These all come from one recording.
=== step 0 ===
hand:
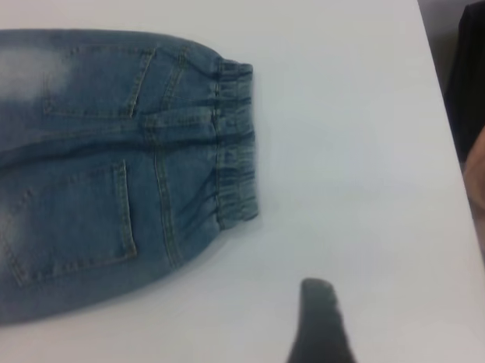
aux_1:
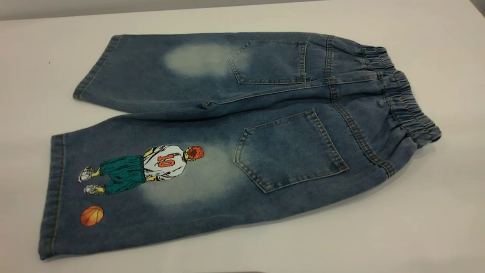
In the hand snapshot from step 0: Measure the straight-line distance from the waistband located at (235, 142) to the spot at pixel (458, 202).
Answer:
228 millimeters
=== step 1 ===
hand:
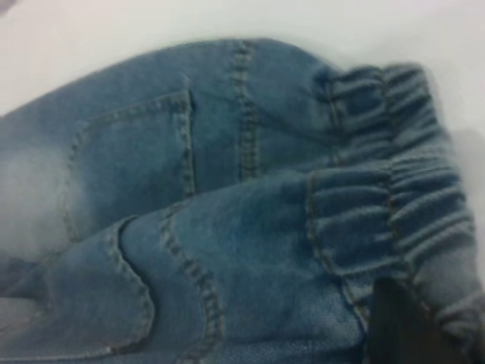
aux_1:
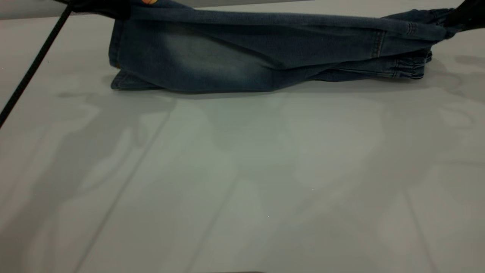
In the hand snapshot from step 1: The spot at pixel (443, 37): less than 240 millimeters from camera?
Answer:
yes
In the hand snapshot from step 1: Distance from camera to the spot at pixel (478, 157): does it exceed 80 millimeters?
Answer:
yes
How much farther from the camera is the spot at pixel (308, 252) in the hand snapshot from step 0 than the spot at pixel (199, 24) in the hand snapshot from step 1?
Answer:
177 millimeters
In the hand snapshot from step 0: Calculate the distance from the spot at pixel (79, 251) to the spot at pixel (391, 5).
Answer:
477 millimeters
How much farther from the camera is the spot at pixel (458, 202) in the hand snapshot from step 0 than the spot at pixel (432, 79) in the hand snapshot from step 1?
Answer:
263 millimeters
